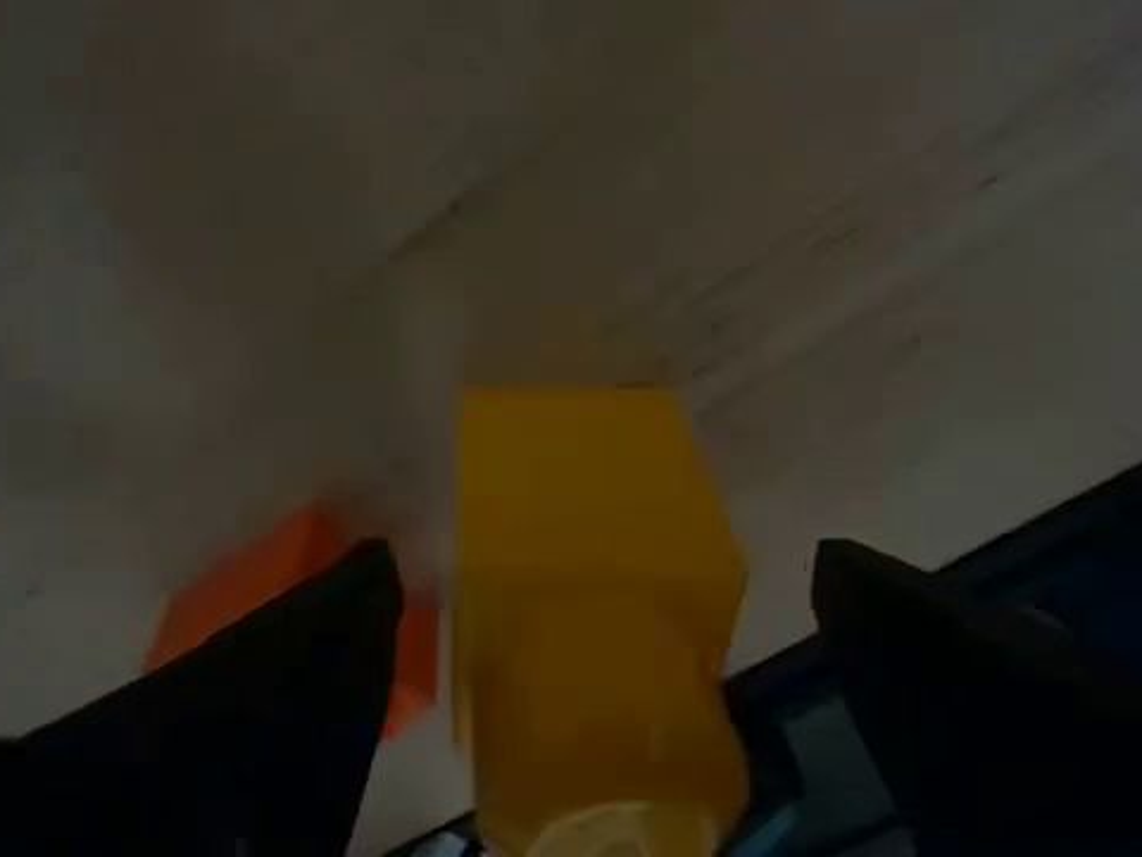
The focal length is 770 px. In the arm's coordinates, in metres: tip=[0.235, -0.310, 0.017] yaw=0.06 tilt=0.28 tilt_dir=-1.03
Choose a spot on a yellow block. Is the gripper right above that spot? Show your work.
Yellow block: at (588, 560)
Going straight down, the gripper lands at: (595, 497)
Gap right in the image: about -0.009 m
Gap up in the image: about 0.021 m, ignoring height (the point only appears below the landing spot because of the viewpoint)
Image right, in the arm's axes = (cos(yaw), sin(yaw)) = (cos(0.06), sin(0.06)) = (0.998, 0.060)
Image up, in the arm's axes = (-sin(yaw), cos(yaw)) = (-0.060, 0.998)
Move = gap right * image right + gap up * image up = -0.009 * (0.998, 0.060) + 0.021 * (-0.060, 0.998) = (-0.010, 0.020) m
Target = tip + move = (0.235, -0.310) + (-0.010, 0.020) = (0.225, -0.290) m
Length of the move = sqrt((-0.010)^2 + 0.020^2) = 0.022 m
Lined up (within 0.02 m)? 0.022 >= 0.02, so no
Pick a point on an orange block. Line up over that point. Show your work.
Orange block: at (246, 582)
Going straight down, the gripper lands at: (595, 497)
Gap right in the image: about -0.056 m
Gap up in the image: about -0.007 m
Image right, in the arm's axes = (cos(yaw), sin(yaw)) = (cos(0.06), sin(0.06)) = (0.998, 0.060)
Image up, in the arm's axes = (-sin(yaw), cos(yaw)) = (-0.060, 0.998)
Move = gap right * image right + gap up * image up = -0.056 * (0.998, 0.060) + (-0.007) * (-0.060, 0.998) = (-0.055, -0.010) m
Target = tip + move = (0.235, -0.310) + (-0.055, -0.010) = (0.180, -0.320) m
Length of the move = sqrt((-0.055)^2 + (-0.010)^2) = 0.056 m
Lined up before moving (within 0.02 m)? 0.056 >= 0.02, so no
